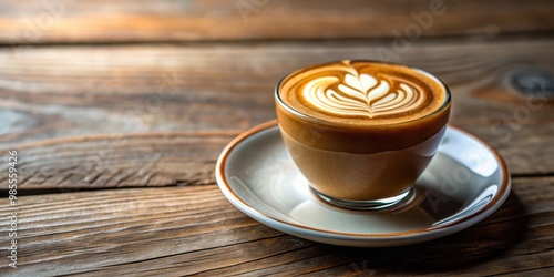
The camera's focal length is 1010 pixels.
Could you tell me the width of the glass coffee cup at (361, 129)? Answer: 0.08 m
How far is the glass coffee cup at (361, 129) from where the picture was taken? Answer: 0.49 m
Give me the range from the camera to the white ceramic saucer at (404, 223). Answer: 0.51 m
How long is the white ceramic saucer at (404, 223) in reality? Answer: 0.15 m
